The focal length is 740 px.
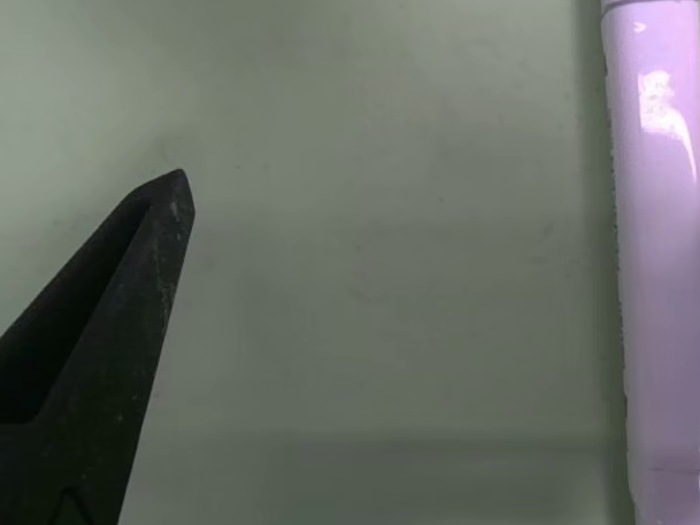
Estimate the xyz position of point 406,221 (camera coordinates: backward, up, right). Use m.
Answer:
(-0.144, 0.008, 0.011)

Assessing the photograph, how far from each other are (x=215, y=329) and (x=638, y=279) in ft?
0.267

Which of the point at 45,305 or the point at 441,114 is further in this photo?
the point at 441,114

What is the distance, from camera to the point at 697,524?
4.84 inches

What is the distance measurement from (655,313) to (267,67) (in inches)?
3.41

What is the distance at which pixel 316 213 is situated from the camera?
0.147 m

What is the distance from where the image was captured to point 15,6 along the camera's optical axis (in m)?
0.156

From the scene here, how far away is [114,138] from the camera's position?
15.3 centimetres

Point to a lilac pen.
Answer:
(661, 261)

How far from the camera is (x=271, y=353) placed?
0.489 ft

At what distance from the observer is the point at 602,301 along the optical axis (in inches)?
5.42

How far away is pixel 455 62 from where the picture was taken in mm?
141

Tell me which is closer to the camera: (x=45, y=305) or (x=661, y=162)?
(x=45, y=305)

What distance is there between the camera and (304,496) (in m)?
0.149

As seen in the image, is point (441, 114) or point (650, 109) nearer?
point (650, 109)

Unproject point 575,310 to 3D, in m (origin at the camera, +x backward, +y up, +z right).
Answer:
(-0.139, -0.009, 0.043)
